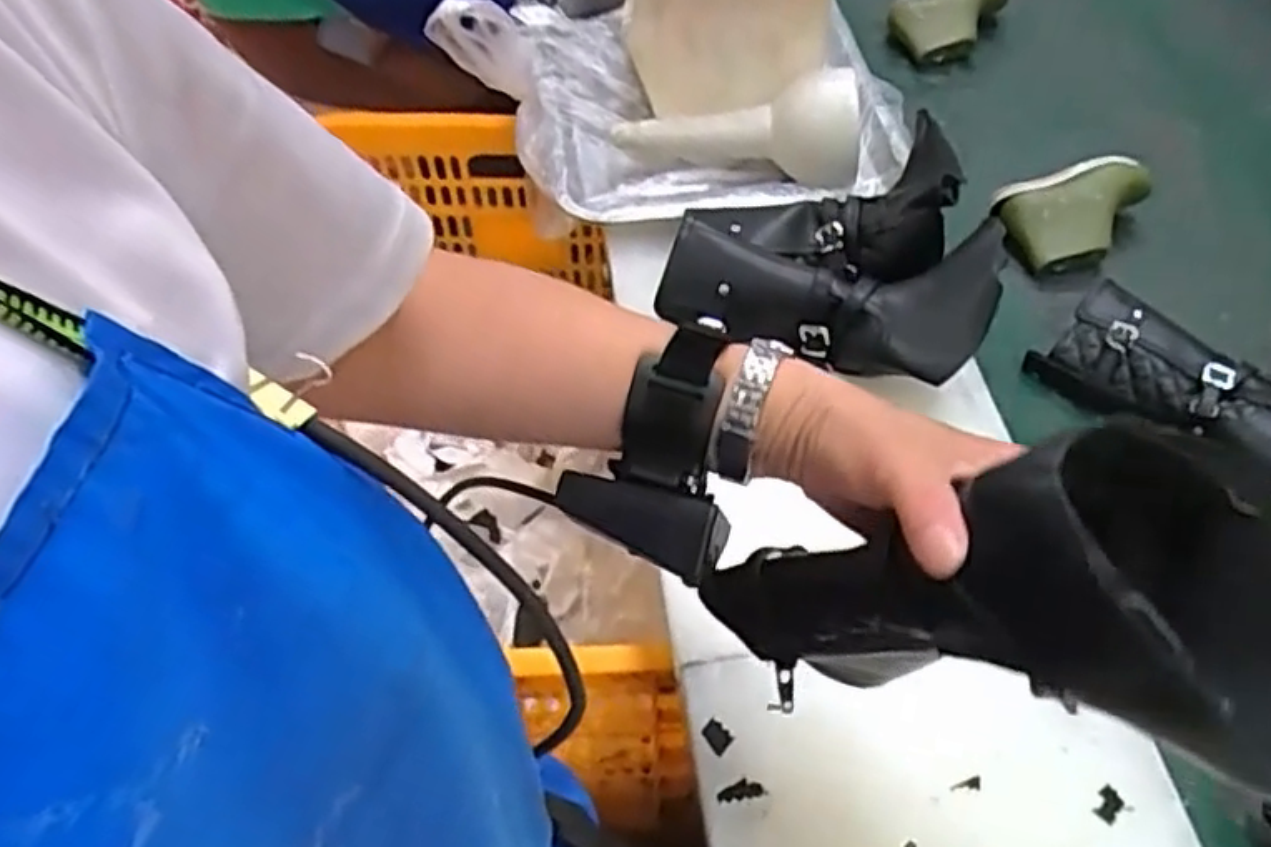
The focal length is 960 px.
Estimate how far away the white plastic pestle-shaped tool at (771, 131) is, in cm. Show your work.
Edges: (613, 128), (861, 128)
Physical size parallel to the image plane: about 19.3 cm
Size in the image = 861 - 613 = 248 px
Depth = focal length * physical size / size in the image = 960 * 19.3 / 248 = 74.7 cm
